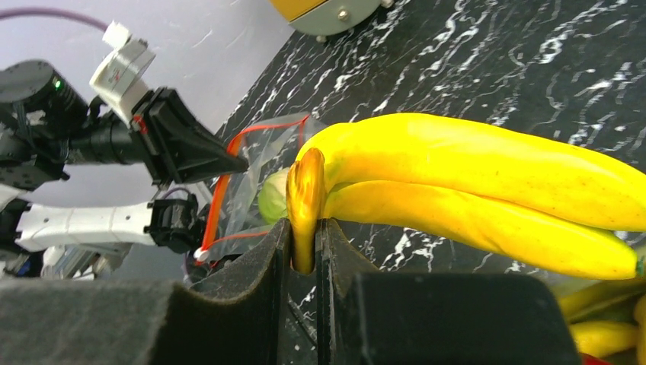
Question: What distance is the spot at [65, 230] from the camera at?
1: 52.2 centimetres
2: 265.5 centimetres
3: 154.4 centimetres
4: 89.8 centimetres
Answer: 1: 52.2 centimetres

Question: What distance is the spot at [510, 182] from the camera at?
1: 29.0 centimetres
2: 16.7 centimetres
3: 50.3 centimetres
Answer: 2: 16.7 centimetres

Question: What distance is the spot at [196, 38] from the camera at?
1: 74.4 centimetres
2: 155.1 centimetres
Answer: 1: 74.4 centimetres

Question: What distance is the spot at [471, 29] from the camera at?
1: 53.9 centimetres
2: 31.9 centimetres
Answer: 1: 53.9 centimetres

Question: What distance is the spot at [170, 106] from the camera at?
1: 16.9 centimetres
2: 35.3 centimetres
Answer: 2: 35.3 centimetres

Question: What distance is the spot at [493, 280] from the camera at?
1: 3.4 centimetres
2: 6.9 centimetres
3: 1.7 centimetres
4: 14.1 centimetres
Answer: 1: 3.4 centimetres

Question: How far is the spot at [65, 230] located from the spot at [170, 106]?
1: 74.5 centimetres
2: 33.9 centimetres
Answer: 2: 33.9 centimetres

